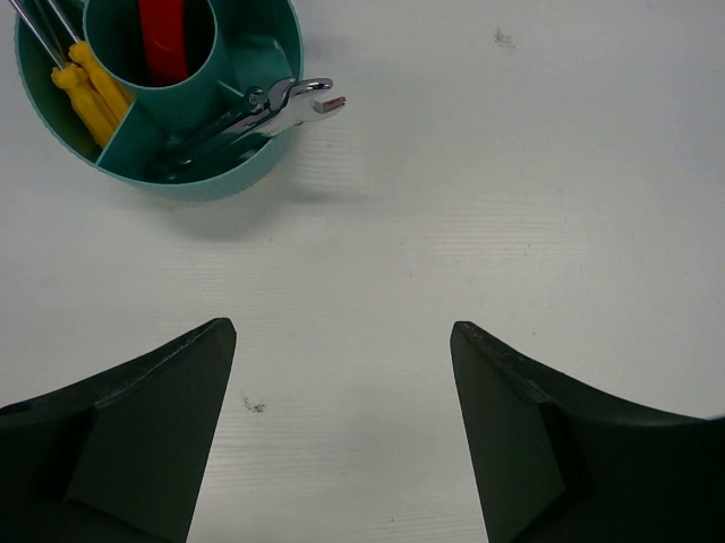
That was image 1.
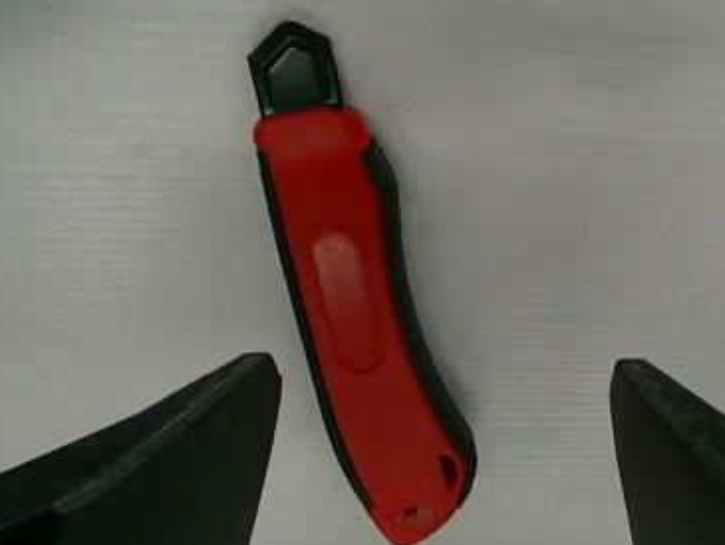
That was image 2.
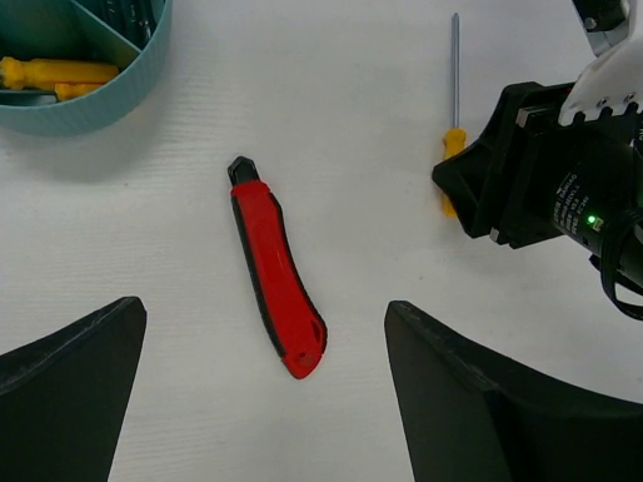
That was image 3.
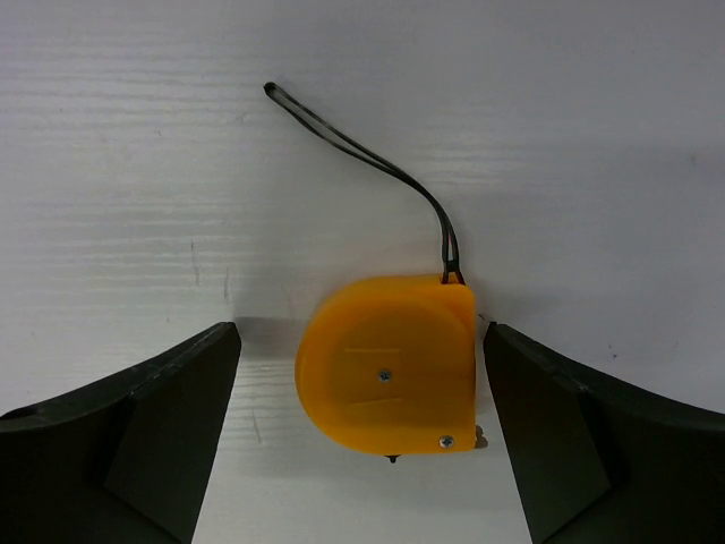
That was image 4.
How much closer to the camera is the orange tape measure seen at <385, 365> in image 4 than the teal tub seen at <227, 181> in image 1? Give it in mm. 117 mm.
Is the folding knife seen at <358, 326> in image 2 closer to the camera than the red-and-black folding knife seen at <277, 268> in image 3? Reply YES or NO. YES.
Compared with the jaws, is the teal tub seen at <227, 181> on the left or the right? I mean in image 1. Left.
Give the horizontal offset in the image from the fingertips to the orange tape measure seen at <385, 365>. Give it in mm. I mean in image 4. Right by 8 mm.
